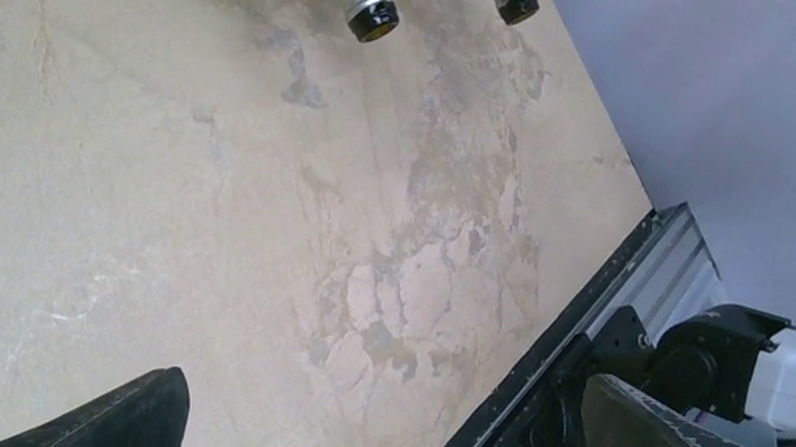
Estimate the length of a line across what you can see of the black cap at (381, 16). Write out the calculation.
Real size ≈ 2.8 cm
Opposite edges: (354, 33), (397, 7)
Size in the image = √((397 − 354)² + (33 − 7)²) = 50 px
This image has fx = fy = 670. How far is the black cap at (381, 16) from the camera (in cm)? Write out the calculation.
Distance = focal length × real size ÷ size in the image = 670 × 2.8 ÷ 50 = 37.5 cm
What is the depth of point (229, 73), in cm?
40.3
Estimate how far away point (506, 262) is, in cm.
53.4
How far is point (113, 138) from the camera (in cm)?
34.7
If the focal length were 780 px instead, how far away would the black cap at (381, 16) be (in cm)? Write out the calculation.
Distance = focal length × real size ÷ size in the image = 780 × 2.8 ÷ 50 = 43.7 cm
